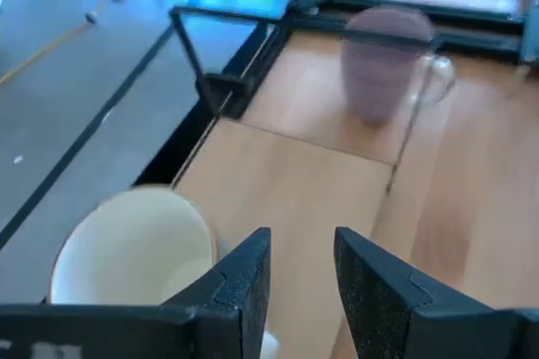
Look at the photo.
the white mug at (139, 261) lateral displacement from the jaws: Left by 3.2 inches
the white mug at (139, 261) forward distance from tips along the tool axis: 2.1 inches
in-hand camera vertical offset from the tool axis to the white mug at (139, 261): Down by 1.7 inches
